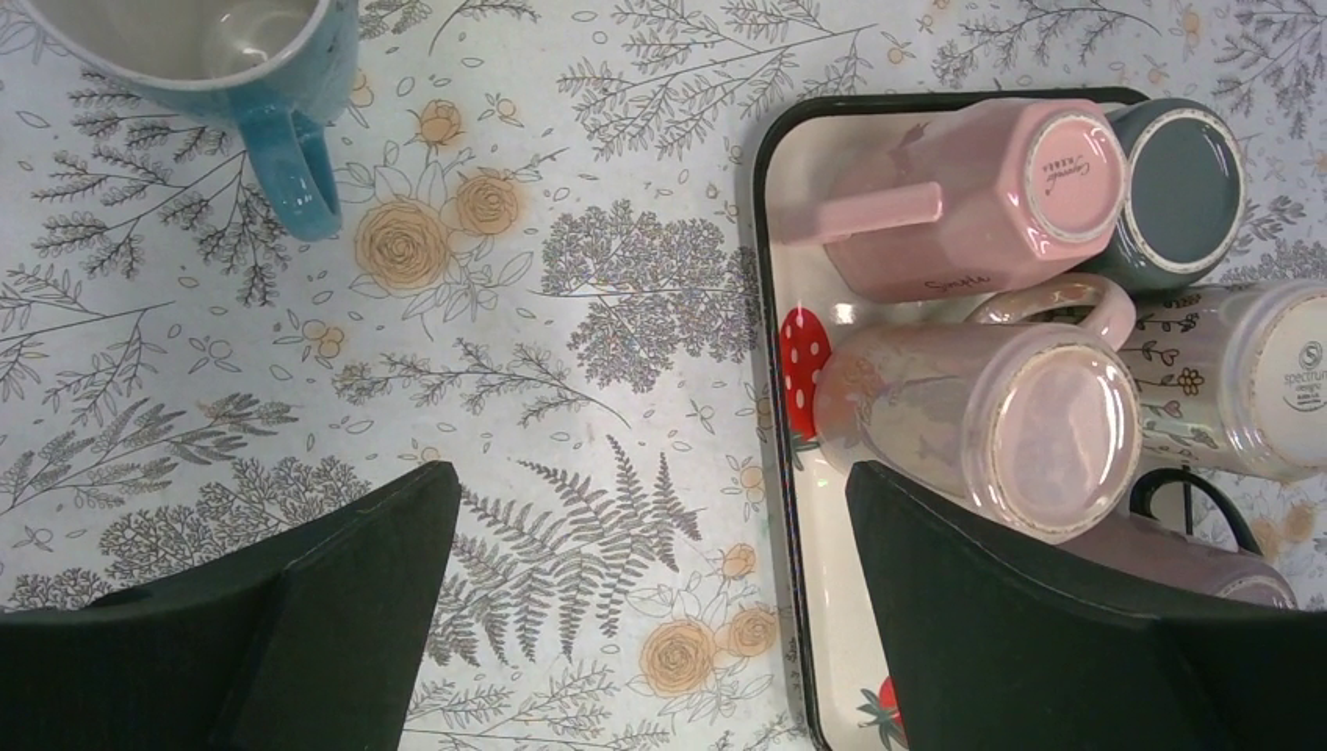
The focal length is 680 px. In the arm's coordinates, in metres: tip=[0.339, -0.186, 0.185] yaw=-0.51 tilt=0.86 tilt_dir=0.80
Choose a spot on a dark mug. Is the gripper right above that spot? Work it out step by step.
Dark mug: at (1182, 215)
Where the gripper would land: (555, 406)
Gap right in the image: about 0.262 m
Gap up in the image: about 0.086 m
Image right, in the arm's axes = (cos(yaw), sin(yaw)) = (cos(-0.51), sin(-0.51)) = (0.873, -0.488)
Image up, in the arm's axes = (-sin(yaw), cos(yaw)) = (0.488, 0.873)
Move = gap right * image right + gap up * image up = 0.262 * (0.873, -0.488) + 0.086 * (0.488, 0.873) = (0.271, -0.053) m
Goal = tip + move = (0.339, -0.186) + (0.271, -0.053) = (0.610, -0.239) m
Length of the move = sqrt(0.271^2 + (-0.053)^2) = 0.276 m
Lined up (within 0.02 m)? 0.276 >= 0.02, so no
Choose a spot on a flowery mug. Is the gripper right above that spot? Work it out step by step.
Flowery mug: at (992, 407)
Where the gripper would land: (555, 406)
Gap right in the image: about 0.139 m
Gap up in the image: about 0.006 m
Image right, in the arm's axes = (cos(yaw), sin(yaw)) = (cos(-0.51), sin(-0.51)) = (0.873, -0.488)
Image up, in the arm's axes = (-sin(yaw), cos(yaw)) = (0.488, 0.873)
Move = gap right * image right + gap up * image up = 0.139 * (0.873, -0.488) + 0.006 * (0.488, 0.873) = (0.124, -0.063) m
Goal = tip + move = (0.339, -0.186) + (0.124, -0.063) = (0.463, -0.249) m
Length of the move = sqrt(0.124^2 + (-0.063)^2) = 0.139 m
Lined up (within 0.02 m)? 0.139 >= 0.02, so no
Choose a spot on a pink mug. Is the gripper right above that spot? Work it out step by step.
Pink mug: at (964, 212)
Where the gripper would land: (555, 406)
Gap right in the image: about 0.140 m
Gap up in the image: about 0.078 m
Image right, in the arm's axes = (cos(yaw), sin(yaw)) = (cos(-0.51), sin(-0.51)) = (0.873, -0.488)
Image up, in the arm's axes = (-sin(yaw), cos(yaw)) = (0.488, 0.873)
Move = gap right * image right + gap up * image up = 0.140 * (0.873, -0.488) + 0.078 * (0.488, 0.873) = (0.160, 0.000) m
Goal = tip + move = (0.339, -0.186) + (0.160, 0.000) = (0.499, -0.186) m
Length of the move = sqrt(0.160^2 + 0.000^2) = 0.160 m
Lined up (within 0.02 m)? 0.160 >= 0.02, so no
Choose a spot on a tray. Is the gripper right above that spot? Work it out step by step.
Tray: at (803, 155)
Where the gripper would land: (555, 406)
Gap right in the image: about 0.121 m
Gap up in the image: about 0.122 m
Image right, in the arm's axes = (cos(yaw), sin(yaw)) = (cos(-0.51), sin(-0.51)) = (0.873, -0.488)
Image up, in the arm's axes = (-sin(yaw), cos(yaw)) = (0.488, 0.873)
Move = gap right * image right + gap up * image up = 0.121 * (0.873, -0.488) + 0.122 * (0.488, 0.873) = (0.165, 0.047) m
Goal = tip + move = (0.339, -0.186) + (0.165, 0.047) = (0.504, -0.139) m
Length of the move = sqrt(0.165^2 + 0.047^2) = 0.172 m
Lined up (within 0.02 m)? 0.172 >= 0.02, so no
